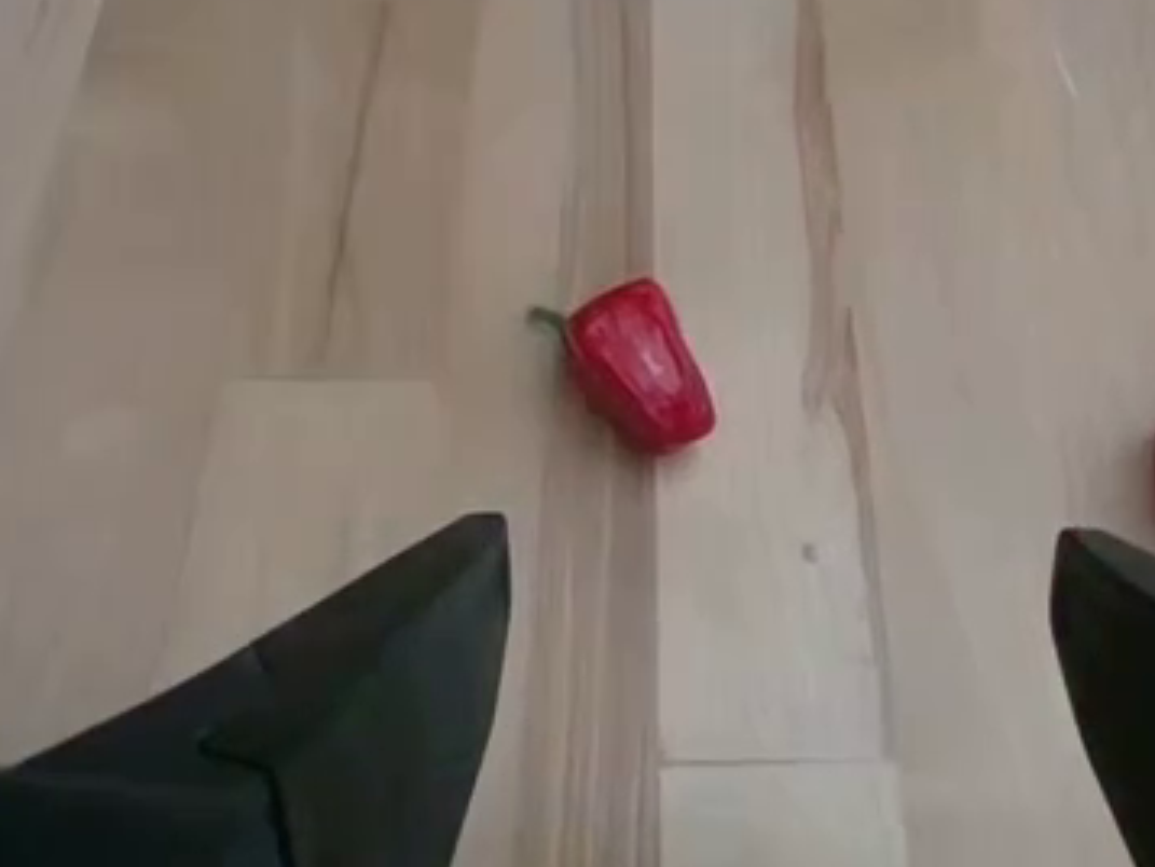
Grasp planning: width of the red pepper at [638, 367] in m? -> 0.024 m.
real length of the red pepper at [638, 367] in m? -> 0.037 m.
